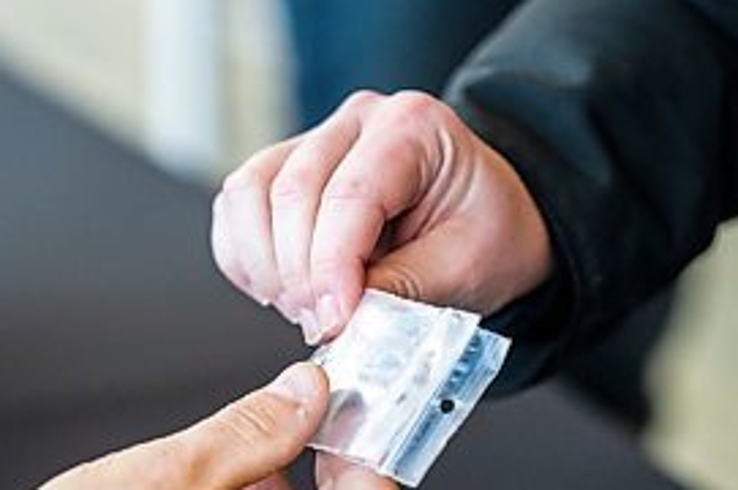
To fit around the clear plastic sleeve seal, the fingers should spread 0.04 m.
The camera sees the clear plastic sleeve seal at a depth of 0.79 m.
